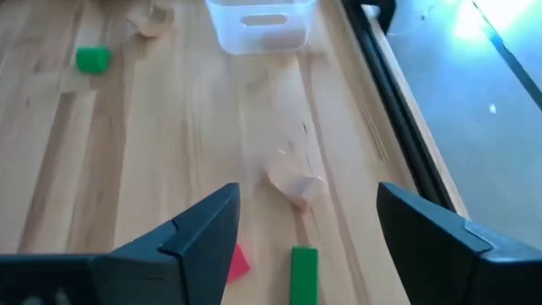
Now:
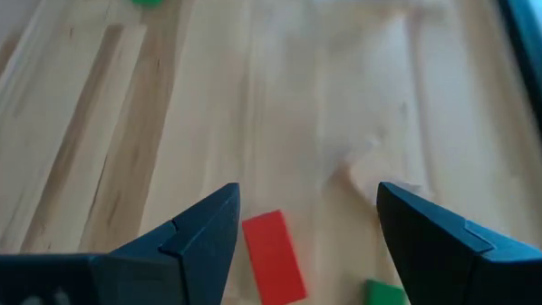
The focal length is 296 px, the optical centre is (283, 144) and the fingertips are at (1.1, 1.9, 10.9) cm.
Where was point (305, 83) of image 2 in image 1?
[231, 118]
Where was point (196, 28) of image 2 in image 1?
[139, 88]
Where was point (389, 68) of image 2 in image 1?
[291, 100]
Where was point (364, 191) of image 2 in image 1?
[282, 188]
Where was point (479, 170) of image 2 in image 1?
[359, 161]
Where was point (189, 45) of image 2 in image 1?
[135, 102]
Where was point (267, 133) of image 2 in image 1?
[206, 159]
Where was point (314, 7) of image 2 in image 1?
[231, 61]
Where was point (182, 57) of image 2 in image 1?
[130, 112]
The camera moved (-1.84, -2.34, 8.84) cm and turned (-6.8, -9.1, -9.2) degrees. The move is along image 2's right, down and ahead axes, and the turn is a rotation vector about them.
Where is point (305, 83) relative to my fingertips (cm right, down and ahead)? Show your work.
In image 1: (231, 118)
Lens distortion: small, but there's too little parallax to triangulate reliably
Estimated depth ≈ 27.6 cm
Right of the camera = (x − centre x) × depth / focal length = (305 − 283) × 27.6 / 296 = 2.1 cm
Down from the camera = (y − centre y) × depth / focal length = (83 − 144) × 27.6 / 296 = -5.7 cm
Offset = (right, down, depth) − fingertips = (2.1, -5.7, 27.6) − (1.1, 1.9, 10.9) = (1.0, -7.6, 16.7) cm
Is that point where the fingertips would close? no
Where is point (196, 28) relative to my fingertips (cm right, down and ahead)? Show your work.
In image 1: (139, 88)
Lens distortion: small
Without the rotation = (139, 88) rotated by (6.8, 9.1, 9.2) degrees = (203, 37)
Disparity in y = 37 − 28 = 9 px, too small to triangulate
Estimated depth ≈ 30.7 cm
Right of the camera = (x − centre x) × depth / focal length = (196 − 283) × 30.7 / 296 = -9.0 cm
Down from the camera = (y − centre y) × depth / focal length = (28 − 144) × 30.7 / 296 = -12.0 cm
Offset = (right, down, depth) − fingertips = (-9.0, -12.0, 30.7) − (1.1, 1.9, 10.9) = (-10.1, -13.9, 19.8) cm
Is that point where the fingertips would close? no
